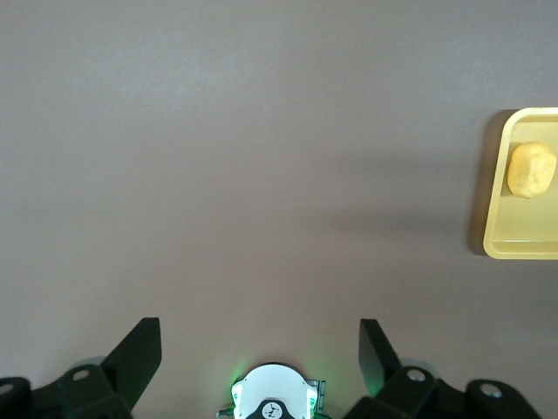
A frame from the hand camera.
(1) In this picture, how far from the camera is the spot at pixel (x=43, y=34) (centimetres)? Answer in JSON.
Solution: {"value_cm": 55.9}
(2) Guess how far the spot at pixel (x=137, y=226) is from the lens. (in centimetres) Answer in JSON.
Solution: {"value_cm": 64.3}
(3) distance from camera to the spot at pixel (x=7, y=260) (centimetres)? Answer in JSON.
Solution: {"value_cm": 67.9}
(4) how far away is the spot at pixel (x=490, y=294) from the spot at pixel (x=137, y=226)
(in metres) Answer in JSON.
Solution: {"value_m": 0.686}
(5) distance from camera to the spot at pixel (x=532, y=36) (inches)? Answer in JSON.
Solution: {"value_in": 20.6}
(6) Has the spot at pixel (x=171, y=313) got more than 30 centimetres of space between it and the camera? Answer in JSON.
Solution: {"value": true}
